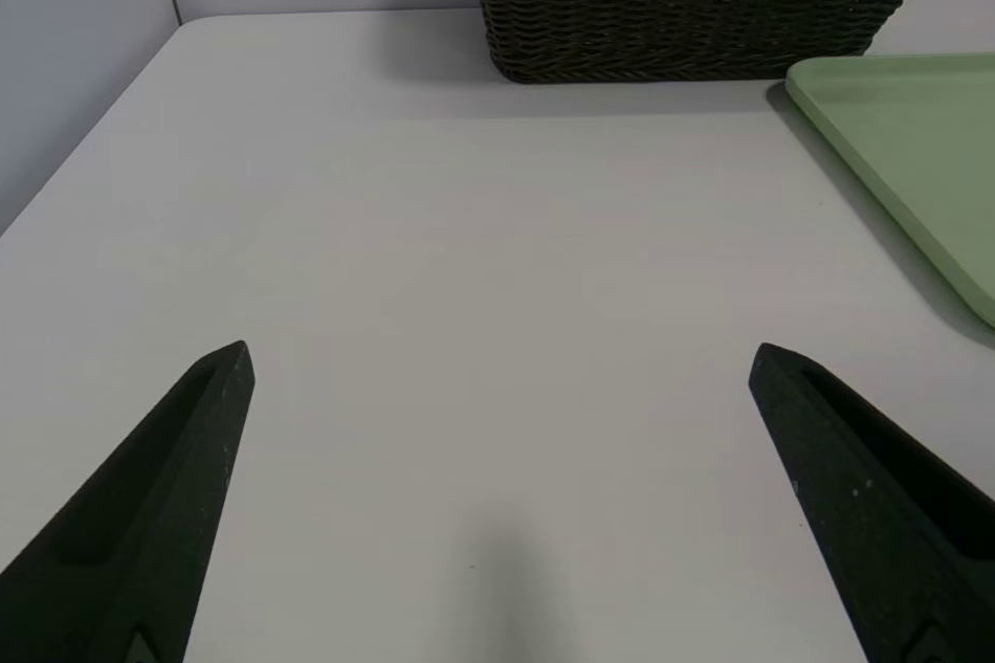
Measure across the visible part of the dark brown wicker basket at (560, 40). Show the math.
Real size ≈ 23.8 cm
Edge pixels: (488, 41), (870, 41)
Apparent size = 870 - 488 = 382 px
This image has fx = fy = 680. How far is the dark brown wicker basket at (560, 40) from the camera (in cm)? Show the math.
Depth = focal length · real size / apparent size = 680 · 23.8 / 382 = 42.4 cm
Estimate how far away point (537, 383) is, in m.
0.245
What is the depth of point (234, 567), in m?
0.197
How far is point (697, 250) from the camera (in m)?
0.300
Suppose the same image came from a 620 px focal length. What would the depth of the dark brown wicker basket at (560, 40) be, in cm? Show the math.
Depth = focal length · real size / apparent size = 620 · 23.8 / 382 = 38.6 cm
